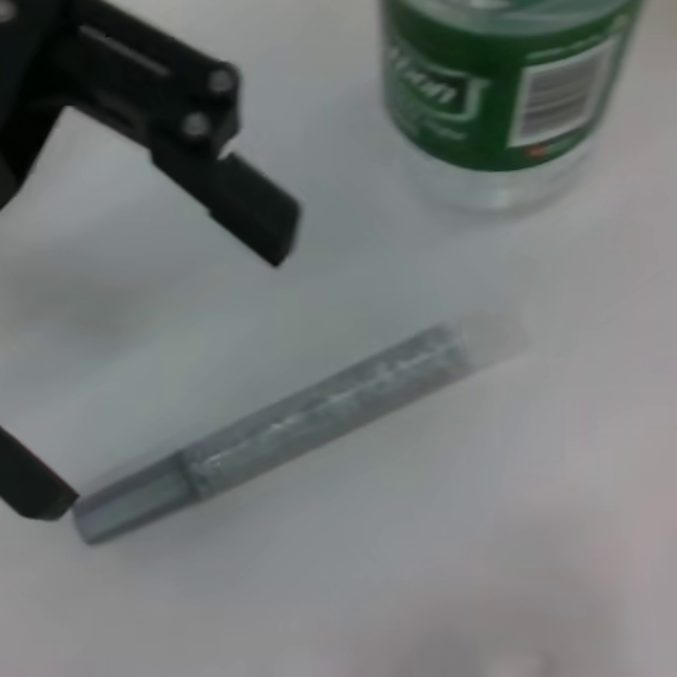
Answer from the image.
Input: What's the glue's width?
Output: 1.5cm
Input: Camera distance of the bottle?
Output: 19.1cm
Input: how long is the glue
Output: 12.8cm
